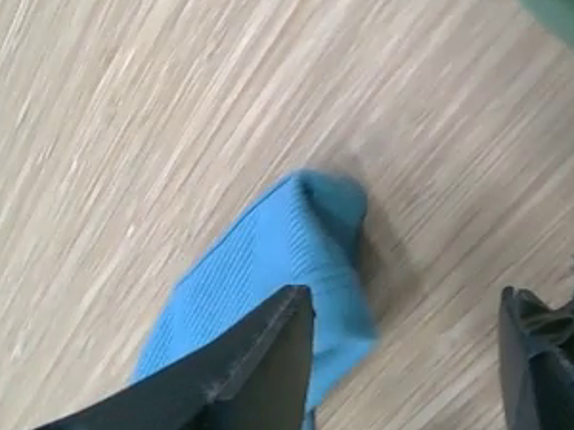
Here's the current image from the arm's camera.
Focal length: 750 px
Quick one: depth of the point at (205, 373)?
Answer: 100 millimetres
Which of the point at (35, 43) or the point at (307, 35) is the shorter distance from the camera?
Answer: The point at (307, 35)
How far is the point at (228, 308) from me, looking through this camera?
Answer: 239 millimetres
Which has the larger depth value, the point at (234, 226) or the point at (121, 130)?
Answer: The point at (121, 130)
how far away is the point at (125, 75) from the camera in this shot
Answer: 284 millimetres
how far the point at (35, 43) from the point at (121, 130)
Answer: 64 millimetres
